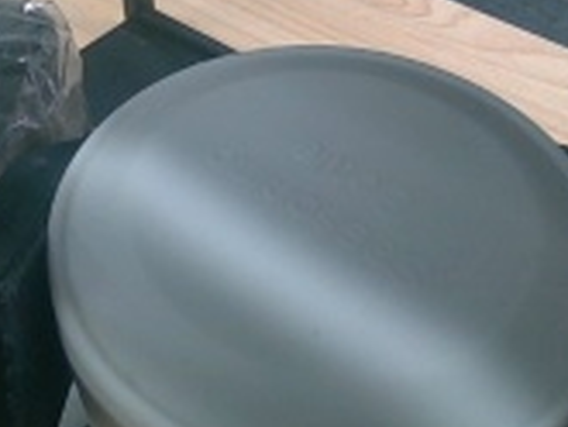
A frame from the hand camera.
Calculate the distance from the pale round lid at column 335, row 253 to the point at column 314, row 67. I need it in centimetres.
~3.5cm
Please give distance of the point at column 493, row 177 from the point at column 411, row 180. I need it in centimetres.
~1.0cm
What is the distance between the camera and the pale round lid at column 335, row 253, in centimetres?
~8.1cm
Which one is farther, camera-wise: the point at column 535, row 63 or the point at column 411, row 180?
The point at column 535, row 63
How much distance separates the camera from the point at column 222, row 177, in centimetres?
~8.5cm
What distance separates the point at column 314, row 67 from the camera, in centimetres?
~10.5cm
